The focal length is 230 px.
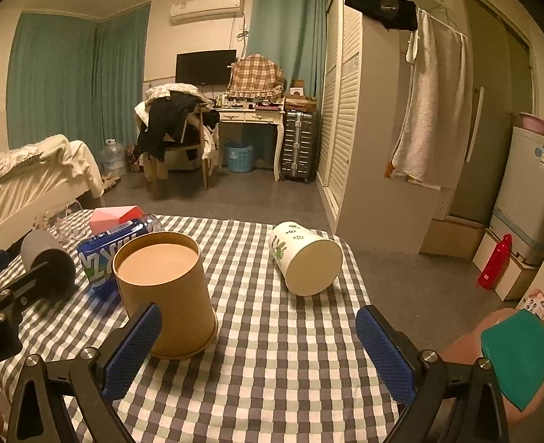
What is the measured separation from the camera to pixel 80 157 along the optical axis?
1124mm

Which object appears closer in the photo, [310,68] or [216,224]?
[216,224]

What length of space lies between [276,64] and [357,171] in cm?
189.7

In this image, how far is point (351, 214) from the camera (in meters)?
1.260

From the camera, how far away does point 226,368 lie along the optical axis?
0.559 feet

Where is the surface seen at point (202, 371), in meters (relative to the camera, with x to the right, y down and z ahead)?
(-0.059, 0.128, 0.165)

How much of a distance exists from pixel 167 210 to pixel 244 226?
1456 millimetres

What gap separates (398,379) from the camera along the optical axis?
6.0 centimetres

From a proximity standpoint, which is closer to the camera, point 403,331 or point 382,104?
point 403,331

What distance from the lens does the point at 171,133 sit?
147.6 cm

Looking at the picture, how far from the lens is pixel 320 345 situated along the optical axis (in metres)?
0.200

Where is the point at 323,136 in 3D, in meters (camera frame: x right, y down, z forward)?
(0.531, -0.879, 2.260)

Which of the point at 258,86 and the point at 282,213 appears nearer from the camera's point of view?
the point at 282,213

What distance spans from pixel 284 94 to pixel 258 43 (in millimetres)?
744

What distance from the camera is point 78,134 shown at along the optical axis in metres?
2.373

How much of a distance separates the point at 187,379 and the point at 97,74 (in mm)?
4120

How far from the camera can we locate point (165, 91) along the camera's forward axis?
4.438ft

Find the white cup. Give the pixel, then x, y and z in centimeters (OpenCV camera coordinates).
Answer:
[305, 257], at (3.6, 3.8, 24.1)
